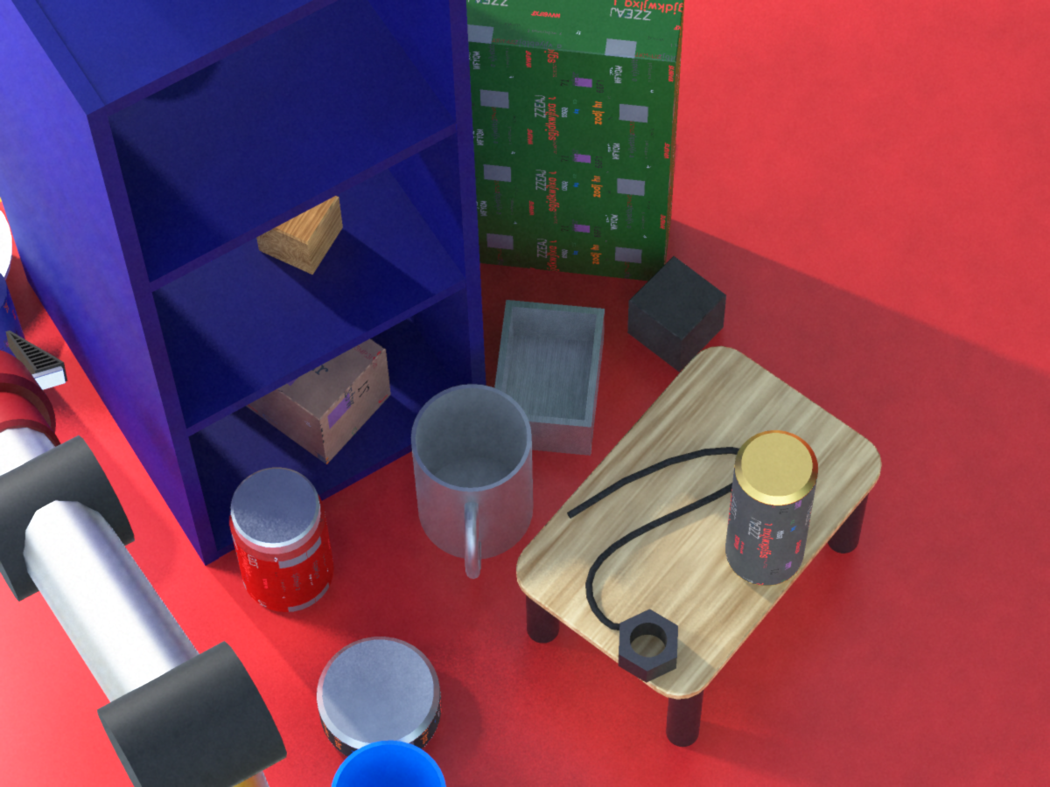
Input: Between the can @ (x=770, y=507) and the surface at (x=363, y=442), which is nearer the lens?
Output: the can @ (x=770, y=507)
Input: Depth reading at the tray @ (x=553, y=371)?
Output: ~2.18 m
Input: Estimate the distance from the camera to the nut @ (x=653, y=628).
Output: ~1.95 m
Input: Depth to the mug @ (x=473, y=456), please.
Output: ~2.14 m
